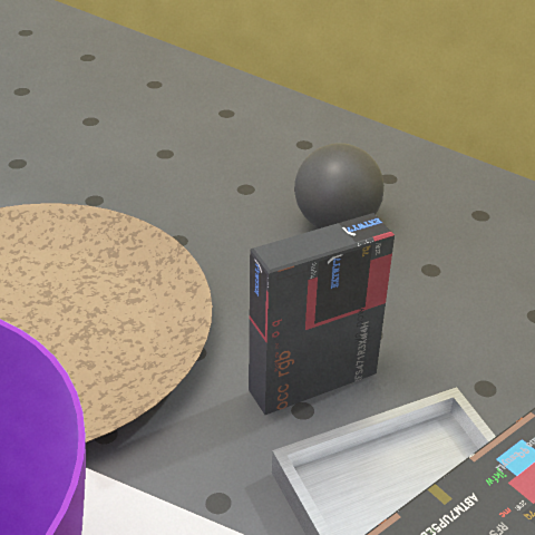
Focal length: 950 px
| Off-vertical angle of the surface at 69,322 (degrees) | 90° |
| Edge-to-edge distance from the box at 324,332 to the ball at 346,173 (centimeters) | 6.3cm |
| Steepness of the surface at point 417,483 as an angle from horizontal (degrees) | 0° |
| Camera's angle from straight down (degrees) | 50° |
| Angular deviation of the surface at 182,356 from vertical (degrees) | 67° |
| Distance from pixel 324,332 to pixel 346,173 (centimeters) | 9.5cm |
